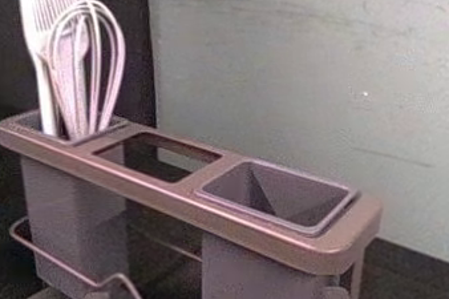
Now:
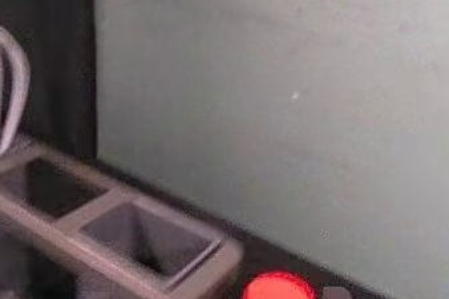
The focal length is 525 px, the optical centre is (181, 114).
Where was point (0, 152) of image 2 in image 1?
[100, 130]
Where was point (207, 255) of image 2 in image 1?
[348, 203]
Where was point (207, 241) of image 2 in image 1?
[343, 191]
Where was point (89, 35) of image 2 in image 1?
[146, 52]
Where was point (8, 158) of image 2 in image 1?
[111, 134]
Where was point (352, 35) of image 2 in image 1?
[424, 23]
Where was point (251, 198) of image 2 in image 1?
hidden
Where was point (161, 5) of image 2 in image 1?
[218, 15]
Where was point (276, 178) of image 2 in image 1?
[351, 182]
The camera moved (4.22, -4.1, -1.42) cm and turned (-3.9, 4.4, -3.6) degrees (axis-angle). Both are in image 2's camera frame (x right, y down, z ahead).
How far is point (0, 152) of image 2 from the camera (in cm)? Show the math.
Match in image 1: (100, 130)
Lens distortion: small
With the camera's turn undone = (100, 130) rotated by (3.9, -4.4, 3.6) degrees = (58, 88)
Shift in y = 88 - 152 = -64 px
Pixels from centre = 88 - 114 = -26 px
Depth = (focal length × move down - pixels from centre × move ahead) / shift = (525 × (-4.1) - (-26) × (-1.42)) / (-64) = (-2152.5 - 36.92) / (-64) = -2189.42 / (-64) = 34.2 cm
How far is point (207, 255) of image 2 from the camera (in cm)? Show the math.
Match in image 1: (348, 203)
Lens distortion: small
With the camera's turn undone = (348, 203) rotated by (3.9, -4.4, 3.6) degrees = (299, 174)
Shift in x = 299 - 207 = 92 px
Pixels from centre = 299 - 181 = 118 px
Depth = (focal length × move right - pixels from centre × move ahead) / shift = (525 × 4.22 - 118 × (-1.42)) / 92 = (2215.5 - (-167.56)) / 92 = 2383.06 / 92 = 25.9 cm
